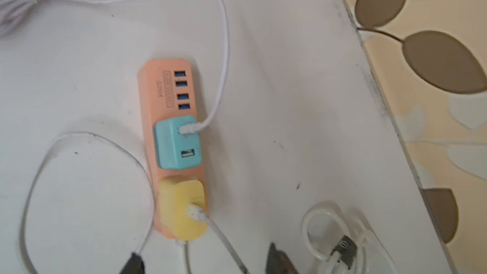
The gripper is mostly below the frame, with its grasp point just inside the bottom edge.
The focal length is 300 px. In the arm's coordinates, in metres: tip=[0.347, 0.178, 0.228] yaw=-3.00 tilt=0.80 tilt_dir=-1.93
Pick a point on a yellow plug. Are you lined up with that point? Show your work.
Yellow plug: pixel (182, 192)
Going straight down, the gripper lands at: (102, 203)
Offset right in the image ~ 0.061 m
Offset up in the image ~ 0.011 m
Image right, in the arm's axes = (cos(yaw), sin(yaw)) = (cos(-3.00), sin(-3.00)) = (-0.990, -0.141)
Image up, in the arm's axes = (-sin(yaw), cos(yaw)) = (0.141, -0.990)
Move = offset right * image right + offset up * image up = 0.061 * (-0.990, -0.141) + 0.011 * (0.141, -0.990) = (-0.059, -0.019) m
Goal = tip + move = (0.347, 0.178) + (-0.059, -0.019) = (0.288, 0.159) m
Length of the move = sqrt((-0.059)**2 + (-0.019)**2) = 0.062 m
Lined up (within 0.02 m)? 0.062 >= 0.02, so no
